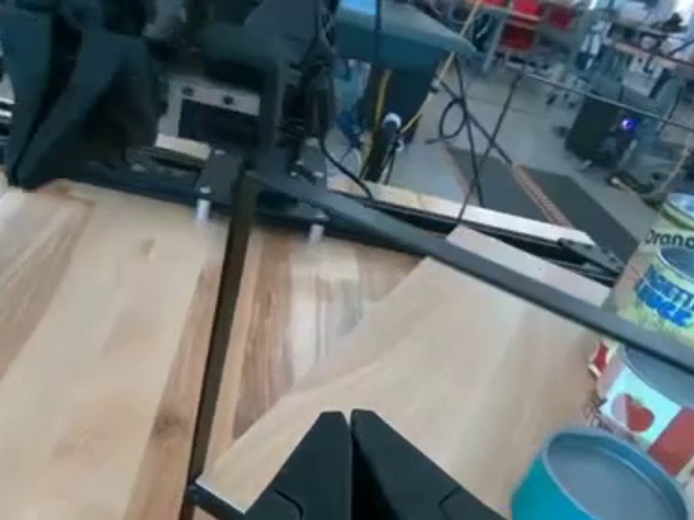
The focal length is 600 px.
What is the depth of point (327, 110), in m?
0.527
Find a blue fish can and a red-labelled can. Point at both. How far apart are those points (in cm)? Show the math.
Blue fish can: at (598, 500), depth ≈ 25.0 cm
Red-labelled can: at (665, 409), depth ≈ 28.0 cm
Difference across the image ≈ 5.9 cm
Depth difference = 28.0 - 25.0 = 3.0 cm
Distance = √(difference across the image² + depth difference²) = √(5.9² + 3.0²) = 6.6 cm
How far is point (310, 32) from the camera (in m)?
0.465
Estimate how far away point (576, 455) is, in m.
0.270
